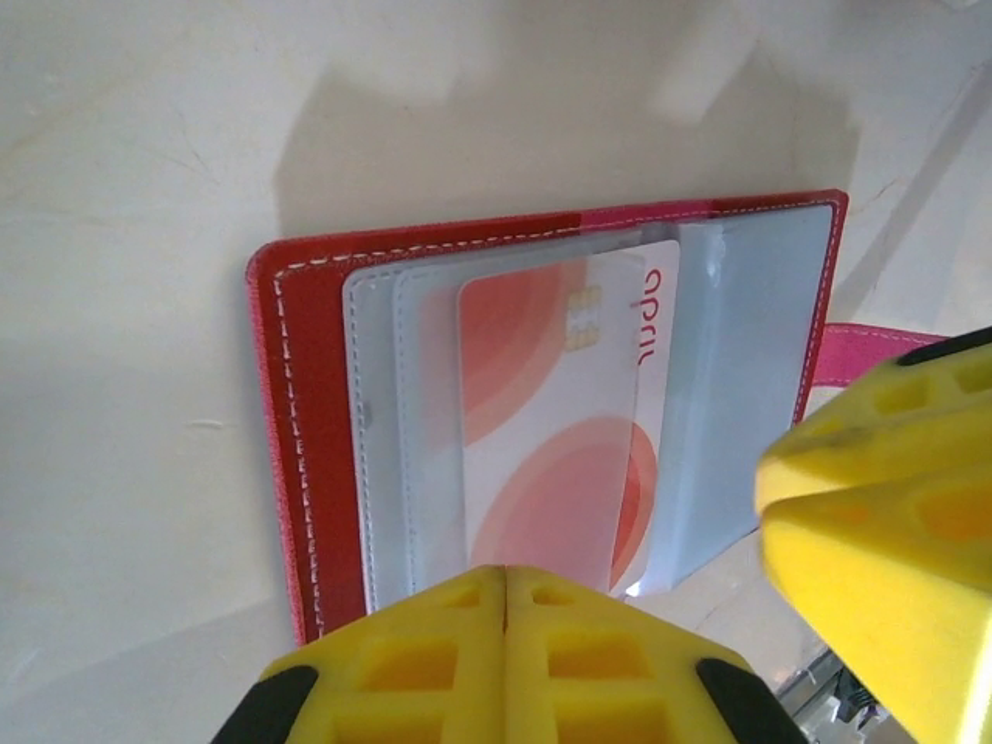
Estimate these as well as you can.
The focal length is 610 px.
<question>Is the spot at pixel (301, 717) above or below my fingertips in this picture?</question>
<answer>below</answer>
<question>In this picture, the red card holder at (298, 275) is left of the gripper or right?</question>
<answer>left</answer>
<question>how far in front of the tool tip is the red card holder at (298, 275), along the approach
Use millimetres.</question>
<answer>7 millimetres</answer>
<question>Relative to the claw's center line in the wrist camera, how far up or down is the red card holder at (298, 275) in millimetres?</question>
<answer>up: 49 millimetres</answer>
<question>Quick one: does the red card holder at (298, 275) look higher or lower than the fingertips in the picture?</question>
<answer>higher</answer>
